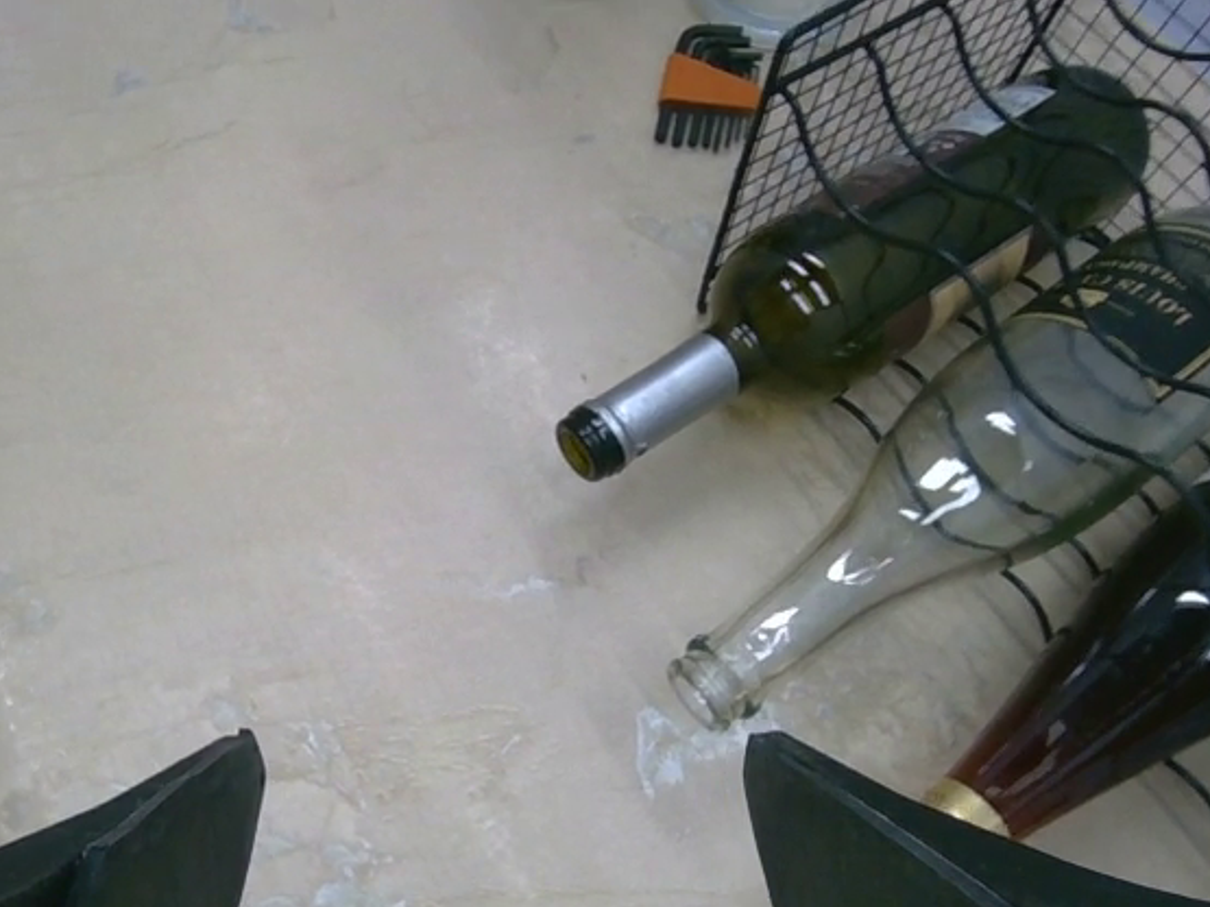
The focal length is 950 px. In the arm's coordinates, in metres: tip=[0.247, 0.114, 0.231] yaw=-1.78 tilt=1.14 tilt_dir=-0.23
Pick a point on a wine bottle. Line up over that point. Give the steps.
Wine bottle: pixel (1165, 663)
Where the gripper would land: (478, 855)
Error right in the picture ≈ 0.233 m
Error up in the picture ≈ 0.056 m
Picture right, in the arm's axes = (cos(yaw), sin(yaw)) = (cos(-1.78), sin(-1.78)) = (-0.208, -0.978)
Picture up, in the arm's axes = (-sin(yaw), cos(yaw)) = (0.978, -0.208)
Move = error right * picture right + error up * picture up = 0.233 * (-0.208, -0.978) + 0.056 * (0.978, -0.208) = (0.006, -0.240) m
New position = tip + move = (0.247, 0.114) + (0.006, -0.240) = (0.253, -0.126) m
Distance to move = sqrt(0.006^2 + (-0.240)^2) = 0.240 m
Already lined up (within 0.02 m)? 0.240 >= 0.02, so no
